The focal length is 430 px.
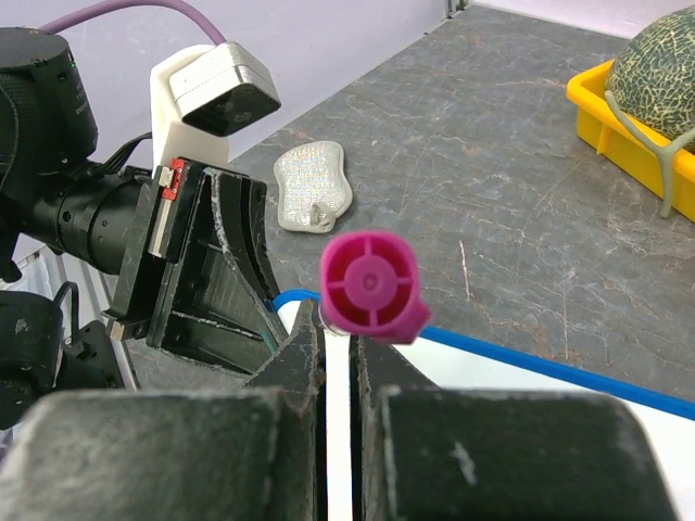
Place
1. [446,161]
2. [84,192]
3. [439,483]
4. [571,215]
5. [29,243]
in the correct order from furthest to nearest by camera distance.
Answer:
[29,243] > [446,161] > [571,215] > [84,192] > [439,483]

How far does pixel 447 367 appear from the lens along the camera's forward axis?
193 millimetres

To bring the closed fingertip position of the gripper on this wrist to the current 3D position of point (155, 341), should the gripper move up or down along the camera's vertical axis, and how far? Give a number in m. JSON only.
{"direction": "down", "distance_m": 0.023}

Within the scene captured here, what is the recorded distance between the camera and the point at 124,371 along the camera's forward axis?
429 millimetres

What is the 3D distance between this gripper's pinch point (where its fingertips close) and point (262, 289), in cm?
8.9

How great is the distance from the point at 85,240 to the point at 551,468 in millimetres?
253

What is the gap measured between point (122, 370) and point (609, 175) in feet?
1.725

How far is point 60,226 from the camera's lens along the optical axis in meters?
0.232

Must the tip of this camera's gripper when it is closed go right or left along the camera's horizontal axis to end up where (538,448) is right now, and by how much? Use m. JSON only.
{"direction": "right", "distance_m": 0.017}

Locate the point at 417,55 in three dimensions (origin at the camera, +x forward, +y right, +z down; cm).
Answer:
(64.5, 11.0, -31.4)

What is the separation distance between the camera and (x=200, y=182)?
20.8 centimetres

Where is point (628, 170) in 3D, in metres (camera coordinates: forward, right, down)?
(0.402, 0.270, -0.086)

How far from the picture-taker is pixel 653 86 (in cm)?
34.3

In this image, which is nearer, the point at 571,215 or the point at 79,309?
the point at 571,215

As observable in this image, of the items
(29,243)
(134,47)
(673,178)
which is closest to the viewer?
(673,178)

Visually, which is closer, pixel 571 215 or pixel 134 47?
pixel 571 215

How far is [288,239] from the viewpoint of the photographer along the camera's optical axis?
48.0cm

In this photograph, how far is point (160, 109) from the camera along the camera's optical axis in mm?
204

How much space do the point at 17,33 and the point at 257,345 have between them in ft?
0.630

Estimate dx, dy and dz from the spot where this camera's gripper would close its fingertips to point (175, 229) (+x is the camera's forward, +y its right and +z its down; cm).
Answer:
(5.6, -8.0, -3.4)

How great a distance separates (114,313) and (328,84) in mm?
591

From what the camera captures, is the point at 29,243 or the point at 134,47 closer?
the point at 134,47

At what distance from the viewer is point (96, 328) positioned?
0.466 m

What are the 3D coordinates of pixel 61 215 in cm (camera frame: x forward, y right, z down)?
(23.0, -15.6, -2.5)

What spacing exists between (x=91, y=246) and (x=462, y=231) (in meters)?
0.319

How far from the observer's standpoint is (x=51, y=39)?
0.671 feet

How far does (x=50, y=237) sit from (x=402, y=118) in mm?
439
